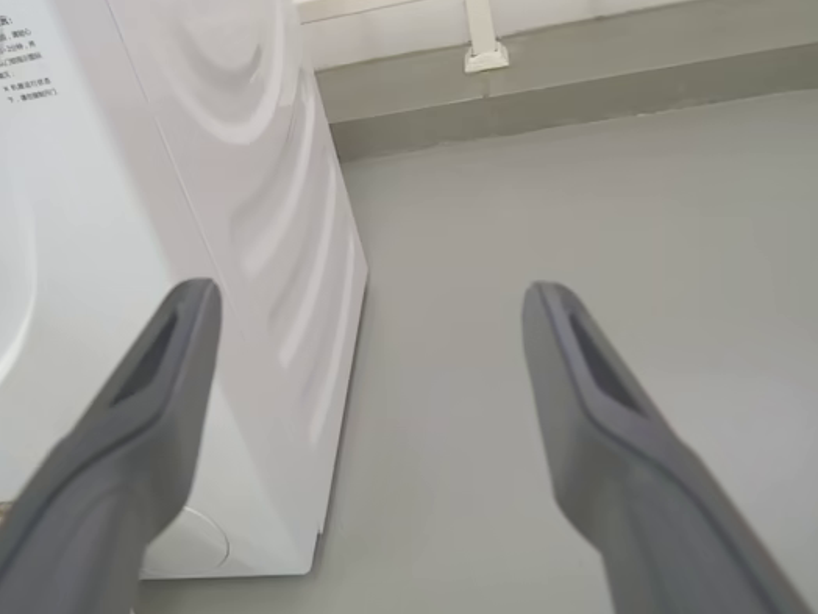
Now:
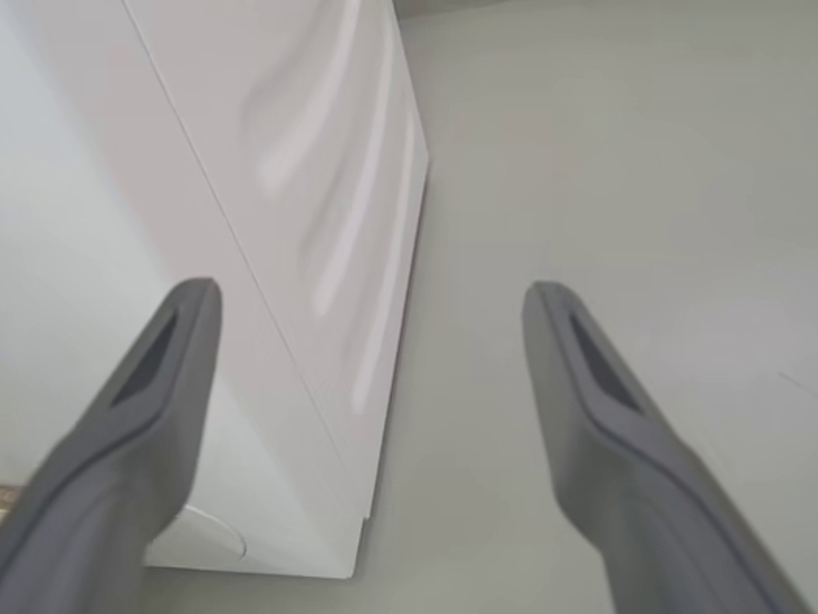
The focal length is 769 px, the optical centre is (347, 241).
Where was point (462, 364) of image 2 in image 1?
[396, 422]
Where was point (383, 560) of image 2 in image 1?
[335, 565]
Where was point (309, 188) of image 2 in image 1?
[277, 277]
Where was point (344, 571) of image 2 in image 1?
[306, 570]
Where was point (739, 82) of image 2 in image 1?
[608, 205]
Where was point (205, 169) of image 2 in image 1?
[212, 256]
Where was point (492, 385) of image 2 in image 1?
[418, 435]
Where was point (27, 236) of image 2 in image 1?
[104, 295]
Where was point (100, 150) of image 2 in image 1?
[158, 239]
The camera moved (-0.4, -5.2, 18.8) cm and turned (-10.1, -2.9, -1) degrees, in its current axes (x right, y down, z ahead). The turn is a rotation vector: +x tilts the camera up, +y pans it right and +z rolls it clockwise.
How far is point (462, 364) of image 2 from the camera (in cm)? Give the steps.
Match in image 1: (396, 422)
Lens distortion: small
With the camera's turn undone = (396, 422) rotated by (10.1, 2.9, 1) degrees = (432, 285)
Shift in y = 285 - 364 = -79 px
Pixels from centre = 285 - 241 = 44 px
Depth = (focal length * move down - pixels from centre * move ahead) / shift = (769 * (-5.2) - 44 * 18.8) / (-79) = (-3998.8 - 827.2) / (-79) = -4826 / (-79) = 61.1 cm
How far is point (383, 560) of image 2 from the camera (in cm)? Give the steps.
Match in image 1: (335, 565)
Lens distortion: small
With the camera's turn undone = (335, 565) rotated by (10.1, 2.9, 1) degrees = (369, 415)
Shift in y = 415 - 560 = -145 px
Pixels from centre = 415 - 241 = 174 px
Depth = (focal length * move down - pixels from centre * move ahead) / shift = (769 * (-5.2) - 174 * 18.8) / (-145) = (-3998.8 - 3271.2) / (-145) = -7270 / (-145) = 50.1 cm
